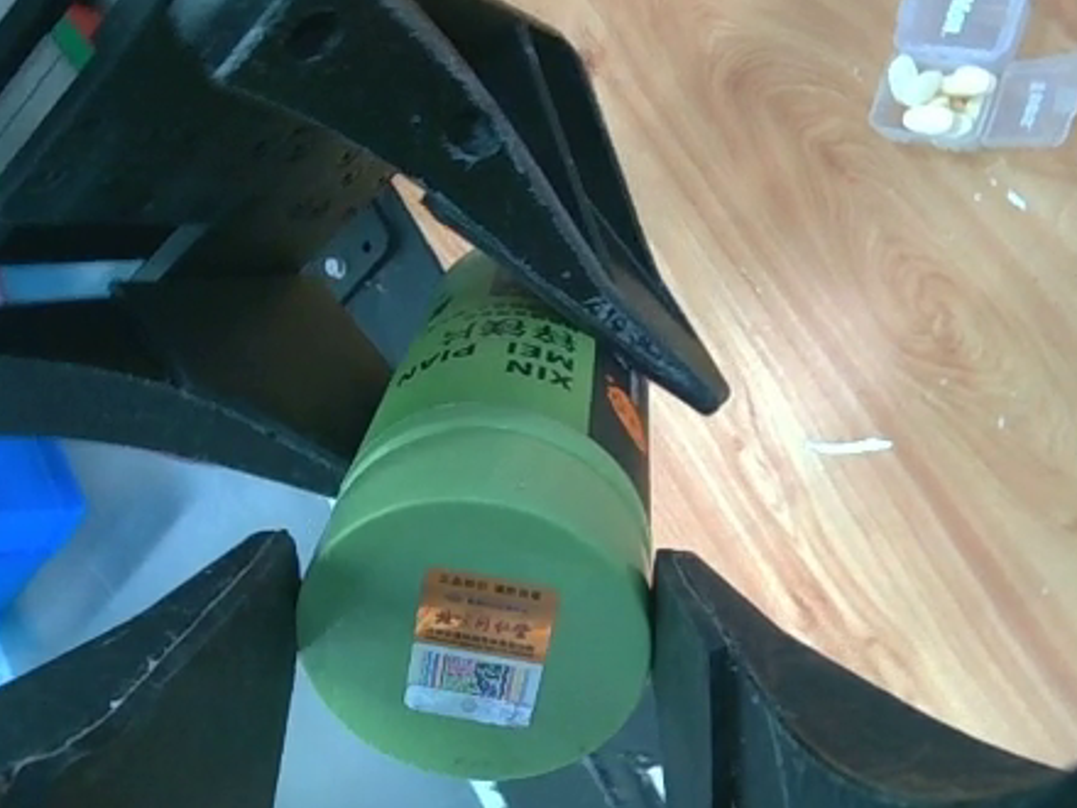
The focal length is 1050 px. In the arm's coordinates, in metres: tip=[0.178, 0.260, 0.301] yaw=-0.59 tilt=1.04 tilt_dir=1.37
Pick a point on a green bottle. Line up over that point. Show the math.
Green bottle: pixel (471, 613)
Where the gripper would land: (474, 561)
Offset right in the image ≈ 0.004 m
Offset up in the image ≈ -0.007 m
Image right, in the arm's axes = (cos(yaw), sin(yaw)) = (cos(-0.59), sin(-0.59)) = (0.831, -0.556)
Image up, in the arm's axes = (-sin(yaw), cos(yaw)) = (0.556, 0.831)
Move = offset right × image right + offset up × image up = 0.004 × (0.831, -0.556) + (-0.007) × (0.556, 0.831) = (-0.001, -0.008) m
New position = tip + move = (0.178, 0.260) + (-0.001, -0.008) = (0.177, 0.252) m
Distance to move = √((-0.001)² + (-0.008)²) = 0.008 m
Lined up already (within 0.02 m)? 0.008 < 0.02, so yes
